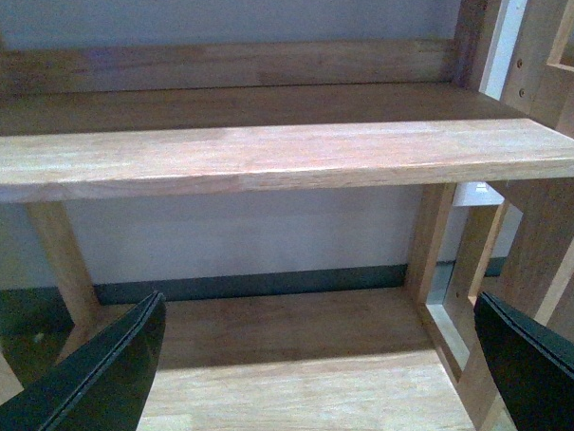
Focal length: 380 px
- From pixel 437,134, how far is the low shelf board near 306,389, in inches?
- Roughly 16.4 in.
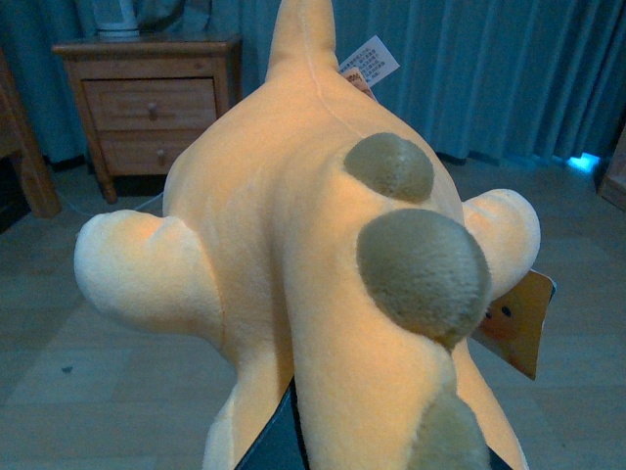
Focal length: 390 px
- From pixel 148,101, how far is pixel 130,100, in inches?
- Roughly 2.1 in.
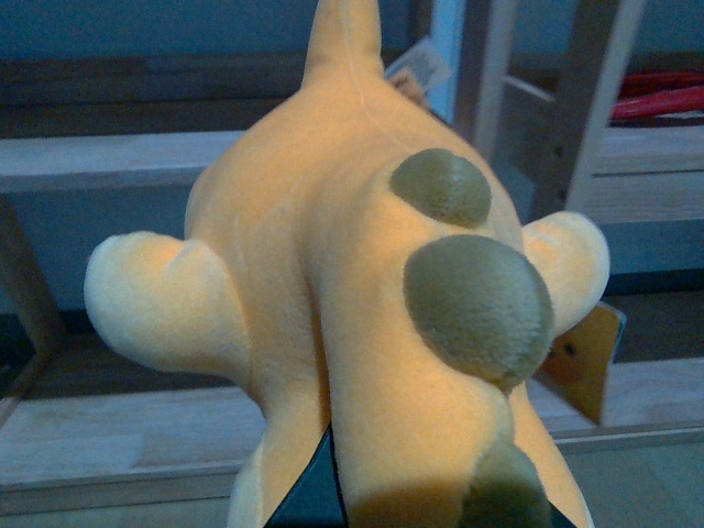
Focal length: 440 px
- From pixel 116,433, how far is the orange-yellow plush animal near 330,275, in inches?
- Roughly 28.5 in.
